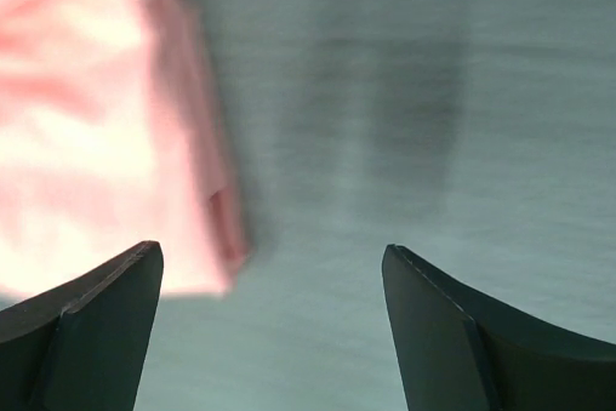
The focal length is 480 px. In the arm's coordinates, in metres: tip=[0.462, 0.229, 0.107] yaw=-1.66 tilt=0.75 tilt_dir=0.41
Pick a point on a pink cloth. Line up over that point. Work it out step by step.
Pink cloth: pixel (56, 137)
Where the gripper would land: (344, 196)
Gap right in the picture ≈ -0.153 m
Gap up in the picture ≈ 0.022 m
Picture right, in the arm's axes = (cos(yaw), sin(yaw)) = (cos(-1.66), sin(-1.66)) = (-0.089, -0.996)
Picture up, in the arm's axes = (-sin(yaw), cos(yaw)) = (0.996, -0.089)
Move = gap right × picture right + gap up × picture up = -0.153 × (-0.089, -0.996) + 0.022 × (0.996, -0.089) = (0.036, 0.150) m
Goal = tip + move = (0.462, 0.229) + (0.036, 0.150) = (0.498, 0.379) m
Length of the move = √(0.036² + 0.150²) = 0.154 m
Lined up before the move (within 0.02 m)? 0.154 ≥ 0.02, so no
